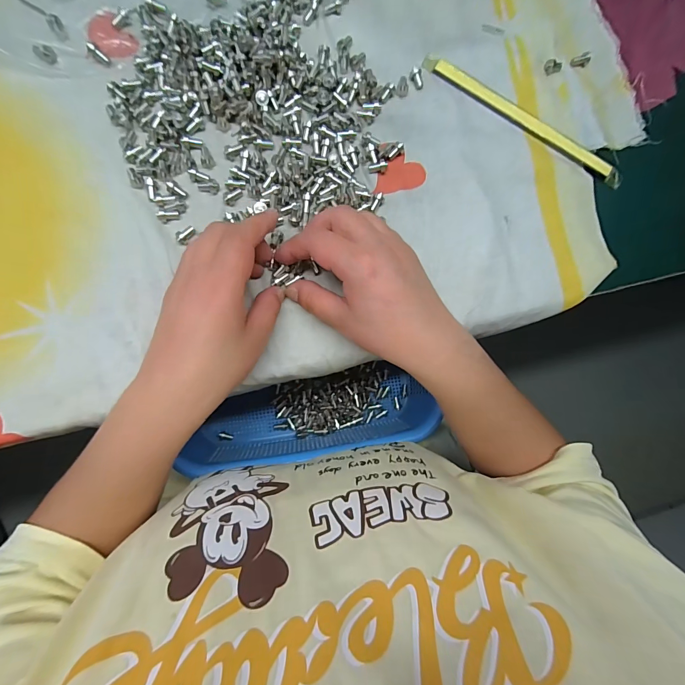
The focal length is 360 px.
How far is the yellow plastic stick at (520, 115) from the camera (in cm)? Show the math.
Opposite edges: (426, 58), (619, 181)
Real size ≈ 19.7 cm
Apparent size = √((619 - 426)² + (181 - 58)²) = 229 px
Distance from the camera = focal length · real size / apparent size = 360 · 19.7 / 229 = 31.0 cm
